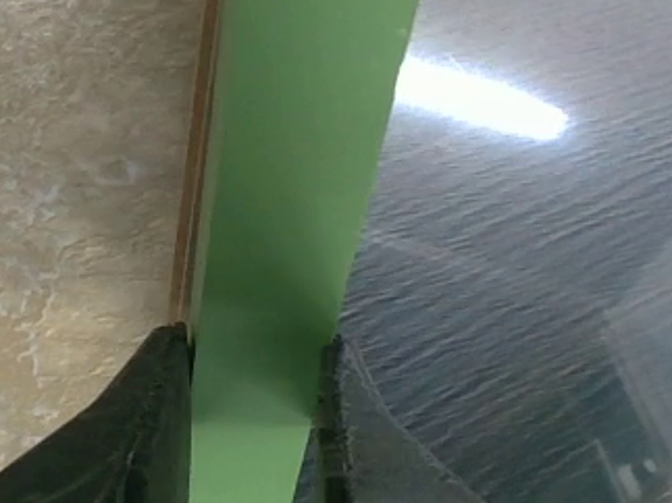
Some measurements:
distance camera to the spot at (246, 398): 136 mm.
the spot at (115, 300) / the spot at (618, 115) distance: 90 mm.
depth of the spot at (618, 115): 141 mm.
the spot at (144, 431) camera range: 99 mm.
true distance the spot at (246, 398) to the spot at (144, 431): 38 mm.
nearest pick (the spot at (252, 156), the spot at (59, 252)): The spot at (252, 156).
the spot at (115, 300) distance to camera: 158 mm.
